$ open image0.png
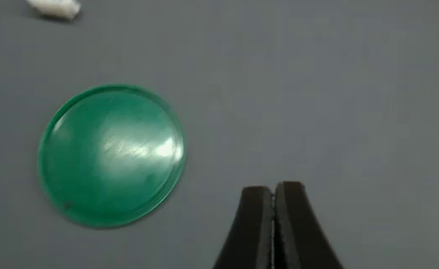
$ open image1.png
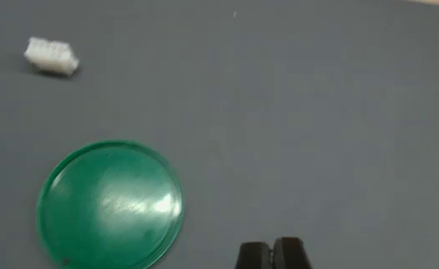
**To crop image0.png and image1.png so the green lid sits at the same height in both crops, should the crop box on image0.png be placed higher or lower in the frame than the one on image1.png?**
Higher

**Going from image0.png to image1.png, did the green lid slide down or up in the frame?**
Down

